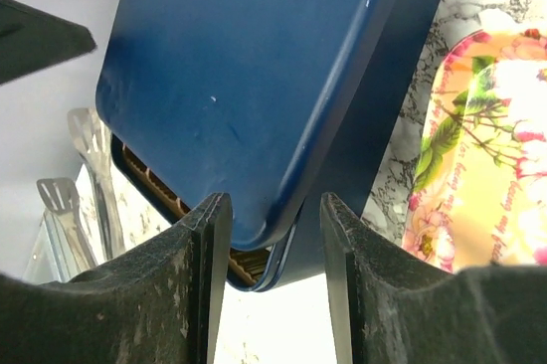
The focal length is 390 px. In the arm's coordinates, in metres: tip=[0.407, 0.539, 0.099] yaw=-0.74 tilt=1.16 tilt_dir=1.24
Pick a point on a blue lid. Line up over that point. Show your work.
Blue lid: pixel (246, 31)
Going straight down, the gripper lands at: (290, 201)
Offset right in the image ≈ -0.022 m
Offset up in the image ≈ 0.076 m
Image right, in the arm's axes = (cos(yaw), sin(yaw)) = (cos(-0.74), sin(-0.74)) = (0.738, -0.674)
Image up, in the arm's axes = (-sin(yaw), cos(yaw)) = (0.674, 0.738)
Move = offset right × image right + offset up × image up = -0.022 × (0.738, -0.674) + 0.076 × (0.674, 0.738) = (0.035, 0.071) m
New position = tip + move = (0.407, 0.539) + (0.035, 0.071) = (0.442, 0.610) m
Distance to move = √(0.035² + 0.071²) = 0.079 m
Lined up before moving (within 0.02 m)? 0.079 ≥ 0.02, so no
